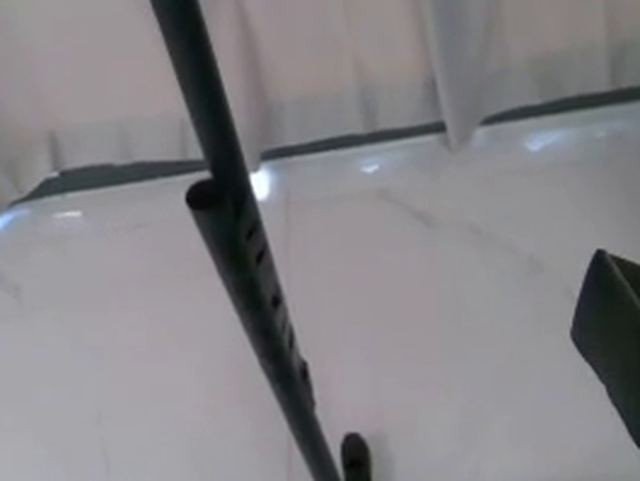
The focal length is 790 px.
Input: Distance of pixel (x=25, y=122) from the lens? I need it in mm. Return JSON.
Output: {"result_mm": 1469}
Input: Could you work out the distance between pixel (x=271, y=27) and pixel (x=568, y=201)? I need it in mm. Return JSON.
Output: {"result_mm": 573}
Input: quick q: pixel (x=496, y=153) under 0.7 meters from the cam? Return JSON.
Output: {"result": false}
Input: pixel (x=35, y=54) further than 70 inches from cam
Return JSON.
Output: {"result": false}
